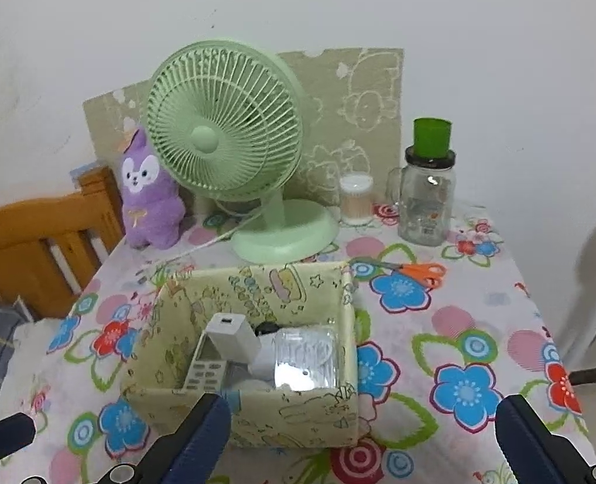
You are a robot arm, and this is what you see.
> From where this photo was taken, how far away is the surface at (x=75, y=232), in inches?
The depth is 28.8in.
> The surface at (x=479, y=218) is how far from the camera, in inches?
It's roughly 22.7in from the lens.
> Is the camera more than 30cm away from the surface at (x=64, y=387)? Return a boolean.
true
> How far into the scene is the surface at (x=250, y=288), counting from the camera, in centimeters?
About 37.7cm.
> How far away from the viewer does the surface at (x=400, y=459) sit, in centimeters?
I'd say 26.3cm.
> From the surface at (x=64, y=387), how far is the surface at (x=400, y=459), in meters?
approx 0.433m
